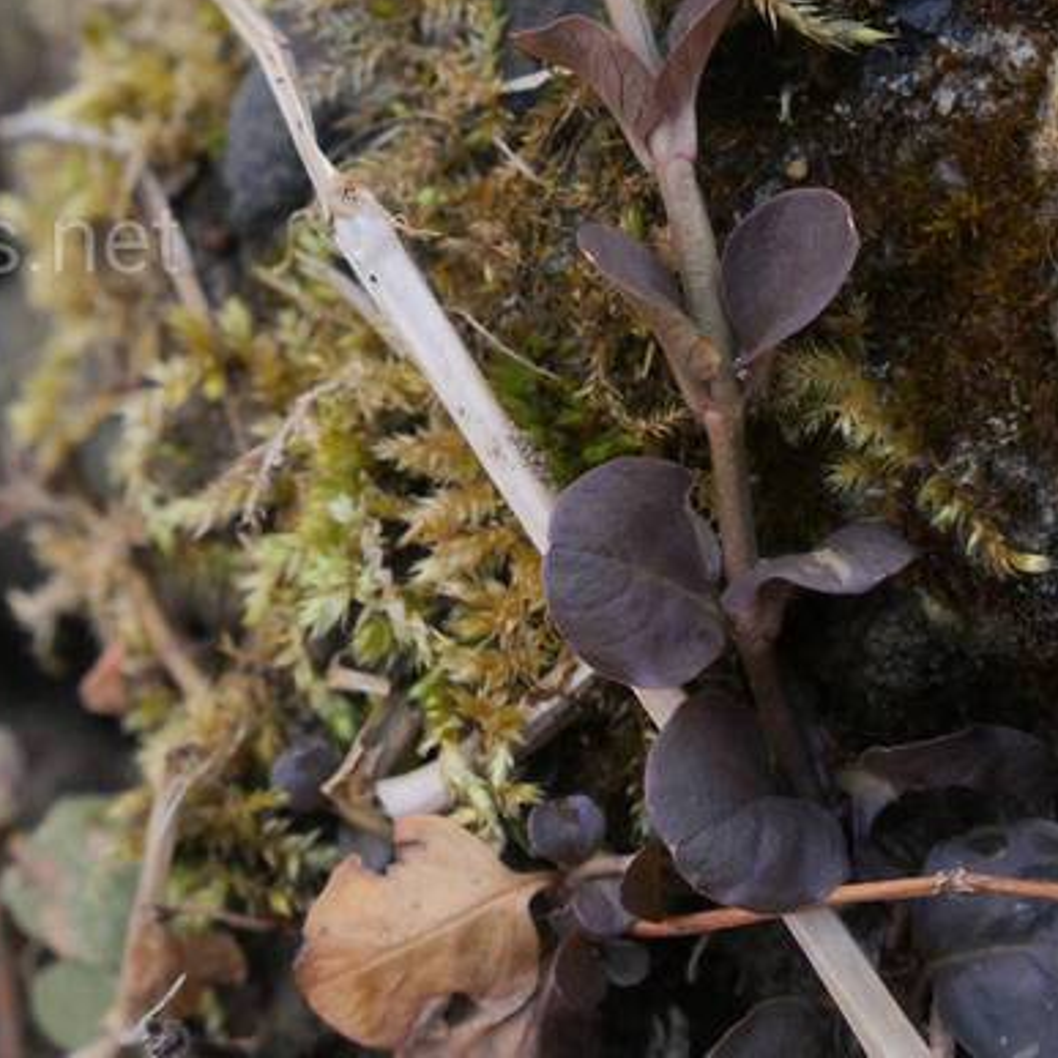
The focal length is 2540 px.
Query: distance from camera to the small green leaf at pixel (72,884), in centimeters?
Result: 21.2 cm.
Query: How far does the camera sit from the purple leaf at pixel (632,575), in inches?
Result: 6.7 in.
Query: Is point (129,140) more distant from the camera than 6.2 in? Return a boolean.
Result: True
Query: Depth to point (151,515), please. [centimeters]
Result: 20.8 cm.
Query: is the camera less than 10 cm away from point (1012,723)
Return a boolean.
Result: False
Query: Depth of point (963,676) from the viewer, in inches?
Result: 7.2 in.
